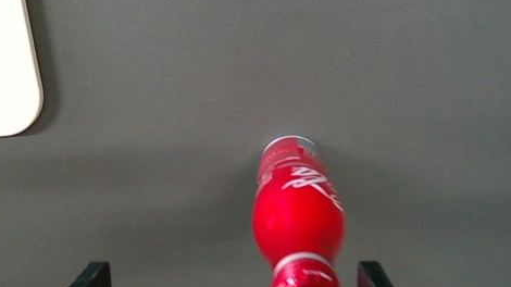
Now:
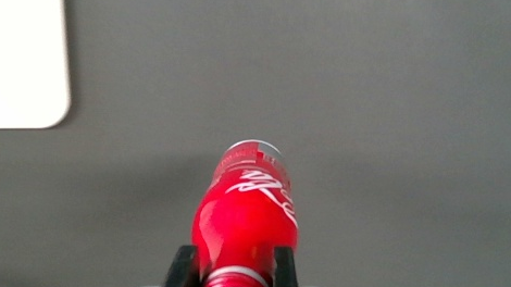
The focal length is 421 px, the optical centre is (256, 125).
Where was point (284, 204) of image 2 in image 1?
moved
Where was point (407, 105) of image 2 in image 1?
out of view
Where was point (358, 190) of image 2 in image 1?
[458, 191]
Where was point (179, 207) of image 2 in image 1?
[205, 229]
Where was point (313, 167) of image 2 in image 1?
[390, 163]
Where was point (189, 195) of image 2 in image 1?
[217, 212]
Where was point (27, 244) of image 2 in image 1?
out of view
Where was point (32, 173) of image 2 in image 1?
[7, 195]
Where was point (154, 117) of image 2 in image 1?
[159, 108]
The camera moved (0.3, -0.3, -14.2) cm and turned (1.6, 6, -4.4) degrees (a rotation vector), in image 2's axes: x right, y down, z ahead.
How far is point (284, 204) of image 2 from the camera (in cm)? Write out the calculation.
In image 1: it moved, so can't triangulate
Estimated depth ~ 18.4 cm
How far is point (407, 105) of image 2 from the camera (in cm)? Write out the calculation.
In image 1: out of view, so can't triangulate
Estimated depth ~ 47.7 cm
